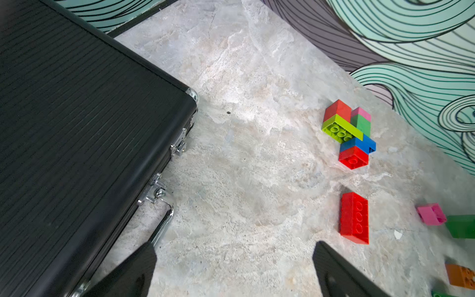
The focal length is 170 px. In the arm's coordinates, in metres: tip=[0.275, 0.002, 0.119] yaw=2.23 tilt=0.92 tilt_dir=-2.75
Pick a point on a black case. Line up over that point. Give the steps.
Black case: pixel (77, 129)
Spot straight below the gripper: (202, 237)
Offset right in the picture ~ -0.116 m
Offset up in the picture ~ 0.077 m
Picture right, in the arm's axes = (cos(yaw), sin(yaw)) = (cos(2.23), sin(2.23)) = (-0.612, 0.790)
Picture up, in the arm's axes = (-sin(yaw), cos(yaw)) = (-0.790, -0.612)
Move = offset right * picture right + offset up * picture up = -0.116 * (-0.612, 0.790) + 0.077 * (-0.790, -0.612) = (0.010, -0.139) m
Target = tip + move = (0.275, 0.002) + (0.010, -0.139) = (0.285, -0.137) m
Length of the move = sqrt(0.010**2 + (-0.139)**2) = 0.139 m
Lined up before the move (within 0.02 m)? 0.139 >= 0.02, so no
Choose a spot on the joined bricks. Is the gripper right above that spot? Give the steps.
Joined bricks: pixel (348, 133)
Spot straight below the gripper: (202, 237)
Offset right in the picture ~ 0.257 m
Offset up in the picture ~ 0.160 m
Picture right, in the arm's axes = (cos(yaw), sin(yaw)) = (cos(2.23), sin(2.23)) = (-0.612, 0.790)
Picture up, in the arm's axes = (-sin(yaw), cos(yaw)) = (-0.790, -0.612)
Move = offset right * picture right + offset up * picture up = 0.257 * (-0.612, 0.790) + 0.160 * (-0.790, -0.612) = (-0.284, 0.105) m
Target = tip + move = (0.275, 0.002) + (-0.284, 0.105) = (-0.009, 0.107) m
Length of the move = sqrt((-0.284)**2 + 0.105**2) = 0.303 m
Lined up (within 0.02 m)? 0.303 >= 0.02, so no
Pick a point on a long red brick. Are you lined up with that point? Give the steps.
Long red brick: pixel (355, 218)
Spot straight below the gripper: (202, 237)
Offset right in the picture ~ 0.227 m
Offset up in the picture ~ 0.020 m
Picture right, in the arm's axes = (cos(yaw), sin(yaw)) = (cos(2.23), sin(2.23)) = (-0.612, 0.790)
Picture up, in the arm's axes = (-sin(yaw), cos(yaw)) = (-0.790, -0.612)
Move = offset right * picture right + offset up * picture up = 0.227 * (-0.612, 0.790) + 0.020 * (-0.790, -0.612) = (-0.155, 0.167) m
Target = tip + move = (0.275, 0.002) + (-0.155, 0.167) = (0.120, 0.169) m
Length of the move = sqrt((-0.155)**2 + 0.167**2) = 0.228 m
Lined up (within 0.02 m)? 0.228 >= 0.02, so no
